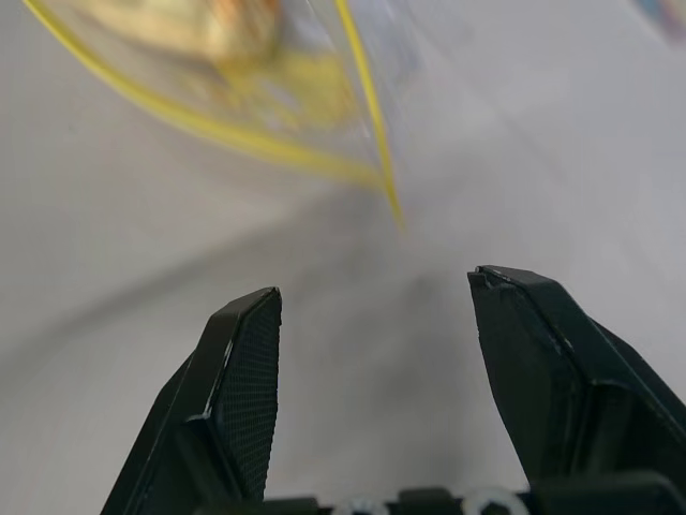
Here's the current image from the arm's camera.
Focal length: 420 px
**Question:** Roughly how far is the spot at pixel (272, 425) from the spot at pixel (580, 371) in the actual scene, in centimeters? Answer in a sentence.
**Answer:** The Euclidean distance from the spot at pixel (272, 425) to the spot at pixel (580, 371) measures 5.6 cm.

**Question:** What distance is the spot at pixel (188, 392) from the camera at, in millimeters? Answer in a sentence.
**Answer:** The range from the camera to the spot at pixel (188, 392) is 63 mm.

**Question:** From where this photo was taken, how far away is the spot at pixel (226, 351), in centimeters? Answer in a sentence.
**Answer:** The z-distance from the camera to the spot at pixel (226, 351) is 6.9 cm.

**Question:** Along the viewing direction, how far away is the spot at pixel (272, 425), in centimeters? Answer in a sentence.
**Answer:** From where the picture was taken, the spot at pixel (272, 425) is about 8.4 cm away.

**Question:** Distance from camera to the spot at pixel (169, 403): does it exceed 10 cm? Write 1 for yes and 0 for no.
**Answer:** 0

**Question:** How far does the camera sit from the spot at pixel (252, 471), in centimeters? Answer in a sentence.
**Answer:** The camera is separated from the spot at pixel (252, 471) by 7.0 cm.

